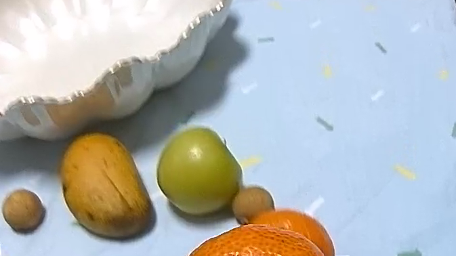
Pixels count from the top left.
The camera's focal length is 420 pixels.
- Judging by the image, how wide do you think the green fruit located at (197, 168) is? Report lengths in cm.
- 4.3cm
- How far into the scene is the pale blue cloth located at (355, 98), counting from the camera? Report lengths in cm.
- 30.2cm
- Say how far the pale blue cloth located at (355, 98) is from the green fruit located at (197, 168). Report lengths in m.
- 0.144m
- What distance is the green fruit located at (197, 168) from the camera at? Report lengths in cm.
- 21.8cm
